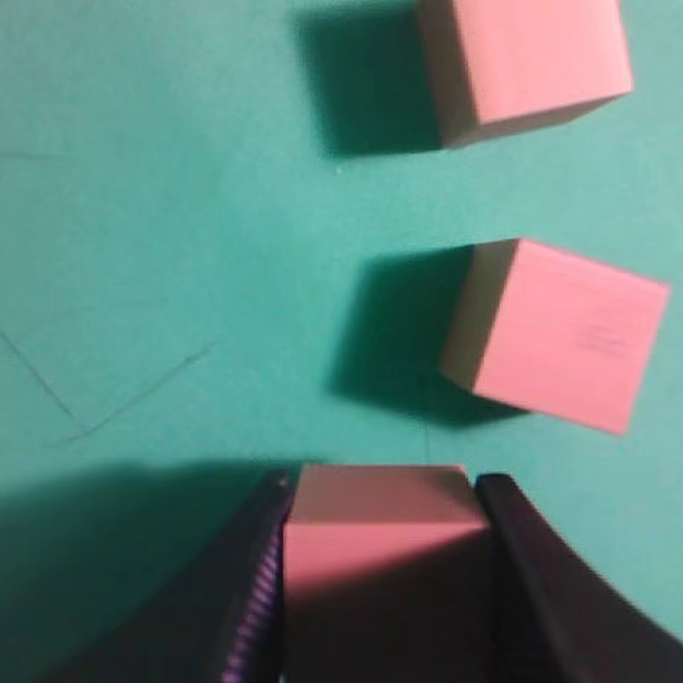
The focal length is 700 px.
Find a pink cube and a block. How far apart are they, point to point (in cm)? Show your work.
Pink cube: pixel (515, 64), depth ≈ 12.2 cm
Block: pixel (552, 327), depth ≈ 12.7 cm
Difference across the image ≈ 4.7 cm
Depth difference = 12.7 − 12.2 = 0.5 cm
Total distance = √(difference across the image² + depth difference²) = √(4.7² + 0.5²) = 4.7 cm
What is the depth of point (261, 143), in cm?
14.5
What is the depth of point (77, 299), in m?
0.142
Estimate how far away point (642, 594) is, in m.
0.164
